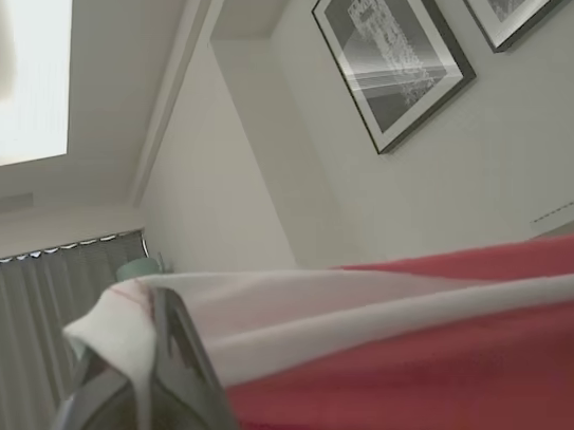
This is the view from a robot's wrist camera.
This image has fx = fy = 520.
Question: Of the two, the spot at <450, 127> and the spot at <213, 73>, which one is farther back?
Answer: spot at <213, 73>

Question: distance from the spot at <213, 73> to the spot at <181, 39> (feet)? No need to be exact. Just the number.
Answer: 1

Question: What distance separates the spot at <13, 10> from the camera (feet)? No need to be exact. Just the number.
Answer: 7

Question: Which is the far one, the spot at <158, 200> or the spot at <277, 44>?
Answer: spot at <158, 200>

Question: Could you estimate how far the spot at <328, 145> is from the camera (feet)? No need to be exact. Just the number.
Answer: 7

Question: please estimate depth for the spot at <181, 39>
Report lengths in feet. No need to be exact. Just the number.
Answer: 8

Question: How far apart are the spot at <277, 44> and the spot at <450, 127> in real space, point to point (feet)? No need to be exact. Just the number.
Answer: 3

